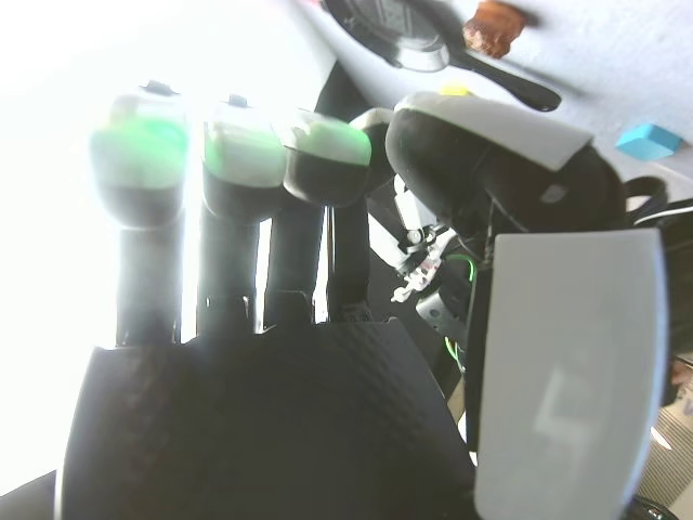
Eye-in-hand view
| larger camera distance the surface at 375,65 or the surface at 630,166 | surface at 375,65 |
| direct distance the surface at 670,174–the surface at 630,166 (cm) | 5 |
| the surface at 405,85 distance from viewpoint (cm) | 59 |
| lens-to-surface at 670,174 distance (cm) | 40 |
